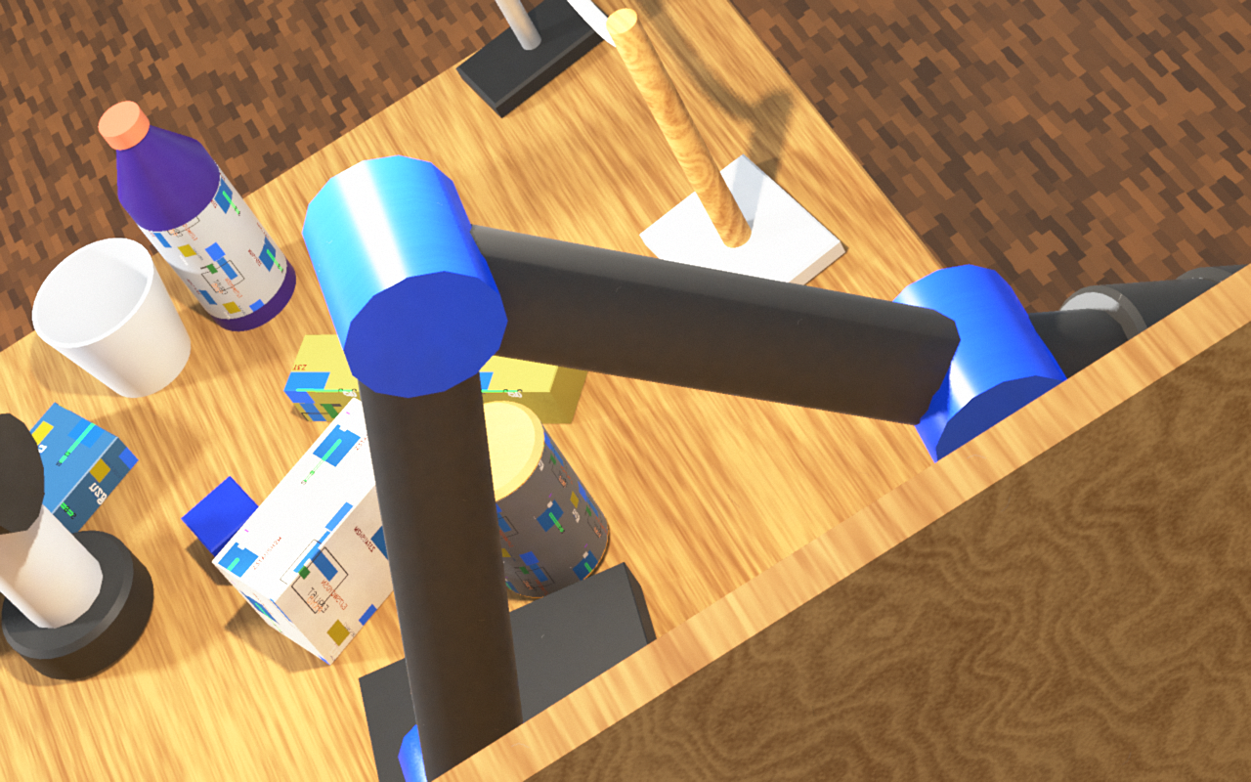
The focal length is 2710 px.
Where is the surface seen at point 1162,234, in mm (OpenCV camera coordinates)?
(500, -146, 2526)

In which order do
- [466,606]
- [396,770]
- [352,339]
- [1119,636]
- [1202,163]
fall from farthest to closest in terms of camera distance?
[1202,163]
[396,770]
[466,606]
[352,339]
[1119,636]

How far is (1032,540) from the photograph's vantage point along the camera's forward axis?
0.916m

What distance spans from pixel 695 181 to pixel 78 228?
1582 mm

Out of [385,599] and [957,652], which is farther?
[385,599]

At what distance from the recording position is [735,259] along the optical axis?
1.721 metres

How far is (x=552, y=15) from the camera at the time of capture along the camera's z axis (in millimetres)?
1922

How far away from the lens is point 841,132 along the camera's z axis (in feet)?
9.034

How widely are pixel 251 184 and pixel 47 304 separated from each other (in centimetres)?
120.2

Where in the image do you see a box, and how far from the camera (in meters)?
(317, 544), 1.625 meters

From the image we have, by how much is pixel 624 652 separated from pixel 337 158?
53.9 centimetres

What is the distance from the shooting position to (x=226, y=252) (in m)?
1.815

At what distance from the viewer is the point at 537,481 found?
156.3cm

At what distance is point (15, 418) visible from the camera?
1.645 m

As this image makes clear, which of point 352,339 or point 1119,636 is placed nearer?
point 1119,636

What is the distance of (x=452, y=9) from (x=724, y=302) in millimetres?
2022

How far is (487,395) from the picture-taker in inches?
67.23

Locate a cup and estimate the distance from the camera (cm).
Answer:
(101, 304), 188.6 cm

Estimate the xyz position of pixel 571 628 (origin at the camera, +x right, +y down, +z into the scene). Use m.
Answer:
(-0.032, 0.138, 1.580)
